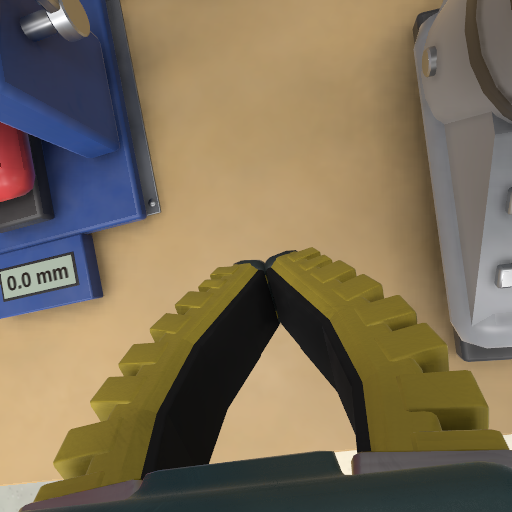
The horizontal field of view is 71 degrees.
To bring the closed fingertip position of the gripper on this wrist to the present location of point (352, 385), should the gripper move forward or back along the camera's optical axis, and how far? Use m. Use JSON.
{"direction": "back", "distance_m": 0.067}

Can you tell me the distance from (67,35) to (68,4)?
1.9 cm

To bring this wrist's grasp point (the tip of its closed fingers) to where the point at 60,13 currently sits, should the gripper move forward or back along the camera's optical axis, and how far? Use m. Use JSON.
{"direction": "forward", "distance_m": 0.103}

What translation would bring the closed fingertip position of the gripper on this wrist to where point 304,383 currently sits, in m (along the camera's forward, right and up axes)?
(0.205, 0.040, -0.109)

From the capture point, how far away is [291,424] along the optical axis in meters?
0.347

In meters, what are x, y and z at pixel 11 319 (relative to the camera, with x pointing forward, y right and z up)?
(0.412, -0.281, -0.073)

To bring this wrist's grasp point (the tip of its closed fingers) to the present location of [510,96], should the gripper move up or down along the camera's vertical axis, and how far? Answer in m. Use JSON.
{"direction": "up", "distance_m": 0.087}

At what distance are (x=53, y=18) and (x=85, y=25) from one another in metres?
0.024

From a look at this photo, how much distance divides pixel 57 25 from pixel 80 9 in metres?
0.026

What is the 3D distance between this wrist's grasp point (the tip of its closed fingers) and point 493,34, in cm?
14.5

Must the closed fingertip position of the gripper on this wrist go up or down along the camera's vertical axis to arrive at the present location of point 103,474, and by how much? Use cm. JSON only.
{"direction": "down", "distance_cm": 2.7}

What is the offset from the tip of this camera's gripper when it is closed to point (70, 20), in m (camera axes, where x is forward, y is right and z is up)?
(0.106, -0.134, 0.175)

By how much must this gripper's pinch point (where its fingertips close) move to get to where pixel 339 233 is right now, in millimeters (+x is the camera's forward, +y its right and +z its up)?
(199, 72, 35)

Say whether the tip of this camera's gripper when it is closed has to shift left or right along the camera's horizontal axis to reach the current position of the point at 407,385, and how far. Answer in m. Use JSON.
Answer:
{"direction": "right", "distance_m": 0.021}

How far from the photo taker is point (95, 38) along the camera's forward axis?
35.6cm

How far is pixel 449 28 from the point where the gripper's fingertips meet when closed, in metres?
0.187

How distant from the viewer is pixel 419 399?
63 mm

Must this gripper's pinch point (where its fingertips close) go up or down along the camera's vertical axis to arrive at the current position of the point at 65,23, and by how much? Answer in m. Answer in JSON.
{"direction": "up", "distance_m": 0.174}

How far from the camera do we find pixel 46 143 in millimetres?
381

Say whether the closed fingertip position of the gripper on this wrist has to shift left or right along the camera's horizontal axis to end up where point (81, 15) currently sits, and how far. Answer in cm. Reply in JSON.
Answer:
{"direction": "left", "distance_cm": 13.4}
